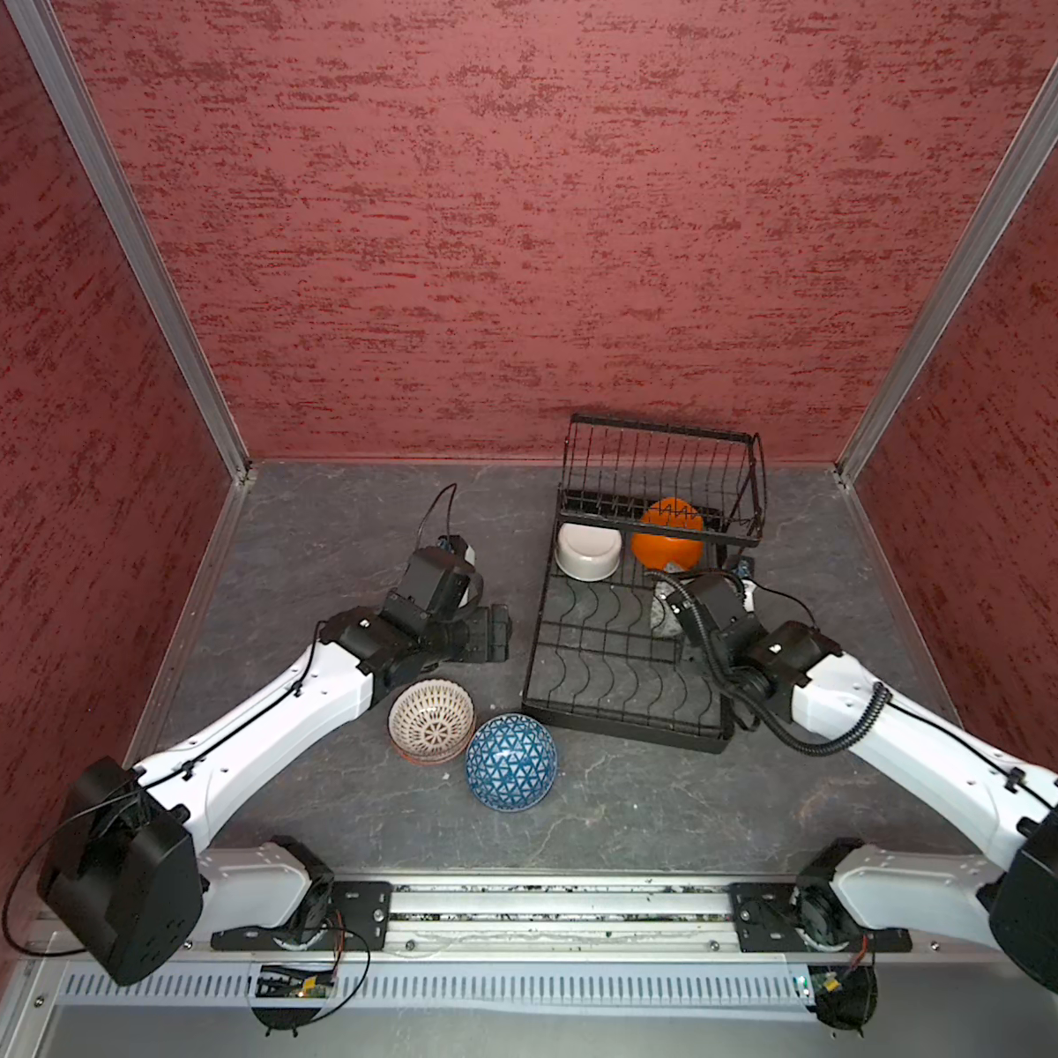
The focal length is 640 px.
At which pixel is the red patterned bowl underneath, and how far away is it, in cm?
(416, 757), 81.8 cm
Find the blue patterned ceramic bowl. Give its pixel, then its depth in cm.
(511, 761), 84.3 cm
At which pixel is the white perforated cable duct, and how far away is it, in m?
(784, 984), 0.717 m
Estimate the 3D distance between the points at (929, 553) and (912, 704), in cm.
65.5
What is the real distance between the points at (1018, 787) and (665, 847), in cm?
45.9
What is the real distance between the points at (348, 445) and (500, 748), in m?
0.68
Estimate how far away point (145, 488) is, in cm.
96.9
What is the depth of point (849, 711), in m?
0.53
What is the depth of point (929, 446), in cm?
105.0
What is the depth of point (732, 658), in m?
0.62
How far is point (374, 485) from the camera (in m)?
1.21
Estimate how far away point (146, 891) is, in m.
0.39
